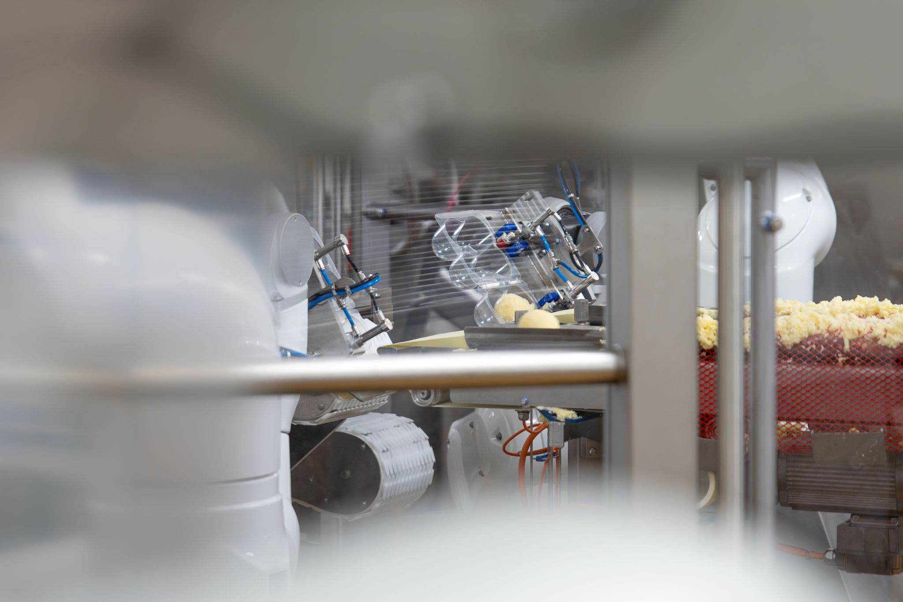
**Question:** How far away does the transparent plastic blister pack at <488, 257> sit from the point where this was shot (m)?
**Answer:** 2.52

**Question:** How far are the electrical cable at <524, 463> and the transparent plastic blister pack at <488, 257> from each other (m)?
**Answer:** 0.50

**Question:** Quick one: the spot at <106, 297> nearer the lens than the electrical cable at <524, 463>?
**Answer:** yes

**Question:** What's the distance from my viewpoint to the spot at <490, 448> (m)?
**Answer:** 2.94

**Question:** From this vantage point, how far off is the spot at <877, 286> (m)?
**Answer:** 2.81

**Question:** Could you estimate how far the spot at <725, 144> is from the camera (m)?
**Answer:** 0.86

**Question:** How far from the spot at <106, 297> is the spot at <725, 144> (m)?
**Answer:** 0.53

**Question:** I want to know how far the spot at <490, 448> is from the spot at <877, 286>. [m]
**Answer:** 1.13

